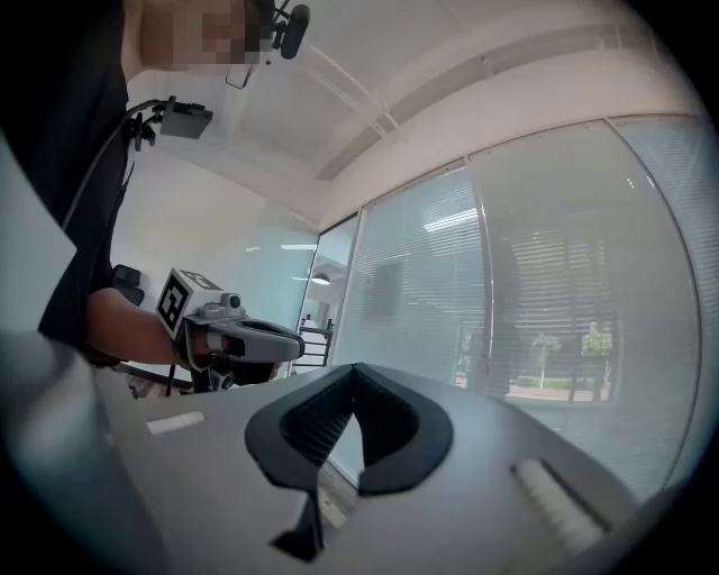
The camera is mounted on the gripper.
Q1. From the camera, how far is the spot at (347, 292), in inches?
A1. 55.5

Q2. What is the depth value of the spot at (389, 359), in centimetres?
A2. 94.3

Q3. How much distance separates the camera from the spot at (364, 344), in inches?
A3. 44.0

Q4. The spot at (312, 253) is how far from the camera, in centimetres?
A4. 221.4

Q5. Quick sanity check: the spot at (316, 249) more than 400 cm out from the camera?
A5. no

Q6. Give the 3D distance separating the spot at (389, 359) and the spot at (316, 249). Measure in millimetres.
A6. 1755

